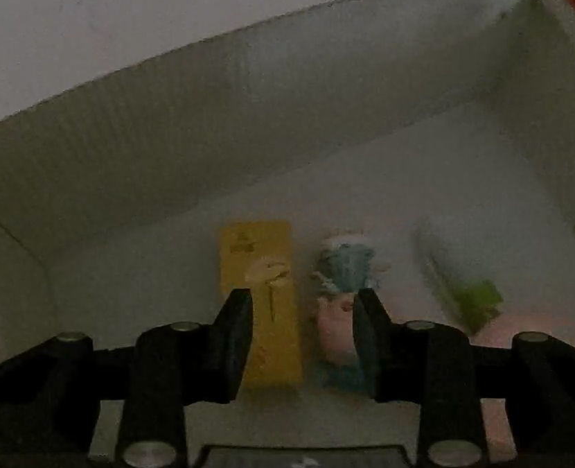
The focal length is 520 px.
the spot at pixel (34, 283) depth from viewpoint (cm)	22
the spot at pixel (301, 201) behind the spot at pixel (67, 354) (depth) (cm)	17
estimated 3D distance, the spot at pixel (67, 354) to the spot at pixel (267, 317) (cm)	13
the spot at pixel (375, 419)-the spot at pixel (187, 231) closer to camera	spot at pixel (375, 419)
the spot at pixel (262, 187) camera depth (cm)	26
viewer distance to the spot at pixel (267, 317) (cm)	21
